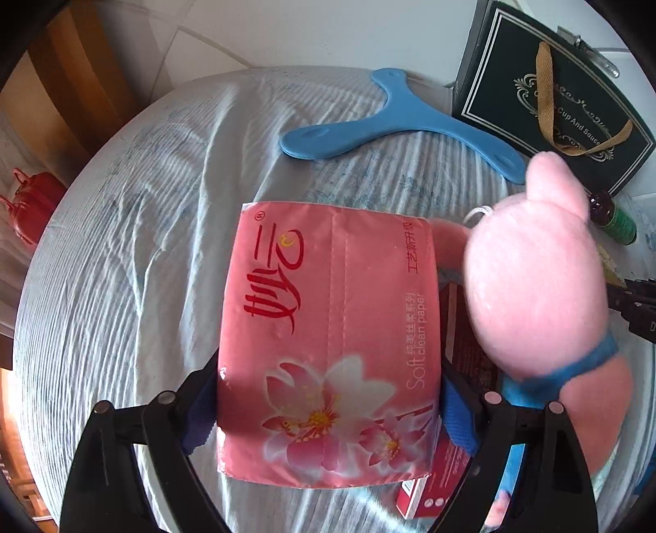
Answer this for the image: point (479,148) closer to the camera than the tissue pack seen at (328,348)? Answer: No
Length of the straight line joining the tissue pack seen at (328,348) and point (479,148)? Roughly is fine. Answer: 25 centimetres
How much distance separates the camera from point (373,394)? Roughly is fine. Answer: 8 centimetres
